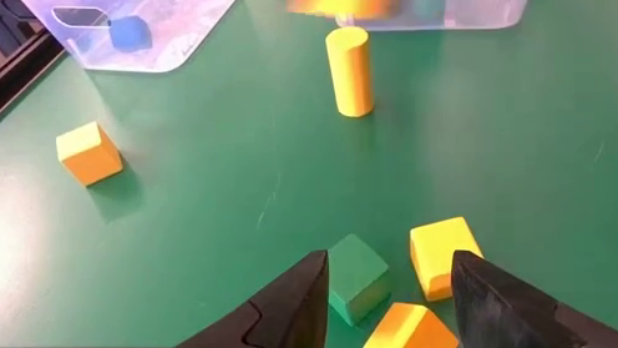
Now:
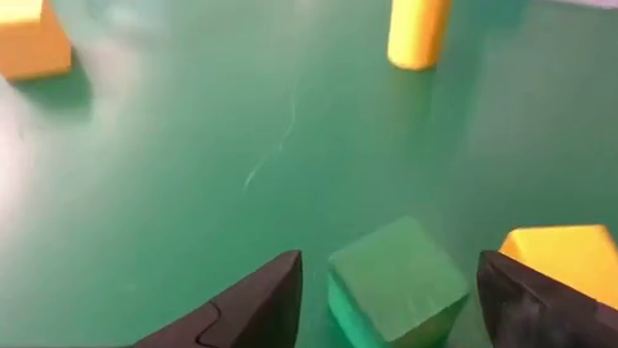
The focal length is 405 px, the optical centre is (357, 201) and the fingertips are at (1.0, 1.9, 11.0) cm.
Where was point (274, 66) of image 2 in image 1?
[260, 133]
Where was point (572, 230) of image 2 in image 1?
[445, 224]
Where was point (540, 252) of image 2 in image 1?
[426, 241]
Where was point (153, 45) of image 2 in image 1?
[172, 135]
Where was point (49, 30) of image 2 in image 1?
[106, 148]
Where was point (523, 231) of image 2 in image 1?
[417, 229]
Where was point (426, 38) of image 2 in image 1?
[360, 92]
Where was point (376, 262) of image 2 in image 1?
[337, 262]
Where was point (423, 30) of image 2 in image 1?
[355, 88]
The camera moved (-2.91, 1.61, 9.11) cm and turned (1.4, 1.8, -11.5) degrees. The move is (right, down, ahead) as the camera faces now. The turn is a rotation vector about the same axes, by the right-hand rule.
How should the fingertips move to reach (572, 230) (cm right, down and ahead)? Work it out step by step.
In image 1: (445, 224)
Lens distortion: small
Without the rotation = (445, 224) rotated by (-1.4, -1.8, 11.5) degrees = (425, 249)
Shift in x = 425 - 572 = -147 px
Pixels from centre = 425 - 357 = 68 px
Depth = (focal length * move right - pixels from centre * move ahead) / shift = (405 * (-2.91) - 68 * 9.11) / (-147) = (-1178.55 - 619.48) / (-147) = -1798.03 / (-147) = 12.2 cm
Right of the camera = (x - centre x) * depth / focal length = (572 - 357) * 12.2 / 405 = 6.5 cm
Down from the camera = (y - centre y) * depth / focal length = (230 - 201) * 12.2 / 405 = 0.9 cm
From the fingertips = (right, down, depth) - fingertips = (6.5, 0.9, 12.2) - (1.0, 1.9, 11.0) = (5.5, -1.0, 1.2) cm
Between the fingers? no
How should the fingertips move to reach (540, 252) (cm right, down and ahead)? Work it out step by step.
In image 1: (426, 241)
Lens distortion: small
Without the rotation = (426, 241) rotated by (-1.4, -1.8, 11.5) degrees = (403, 262)
Shift in x = 403 - 540 = -137 px
Pixels from centre = 403 - 357 = 46 px
Depth = (focal length * move right - pixels from centre * move ahead) / shift = (405 * (-2.91) - 46 * 9.11) / (-137) = (-1178.55 - 419.06) / (-137) = -1597.61 / (-137) = 11.7 cm
Right of the camera = (x - centre x) * depth / focal length = (540 - 357) * 11.7 / 405 = 5.3 cm
Down from the camera = (y - centre y) * depth / focal length = (252 - 201) * 11.7 / 405 = 1.5 cm
From the fingertips = (right, down, depth) - fingertips = (5.3, 1.5, 11.7) - (1.0, 1.9, 11.0) = (4.3, -0.4, 0.7) cm
Between the fingers? maybe
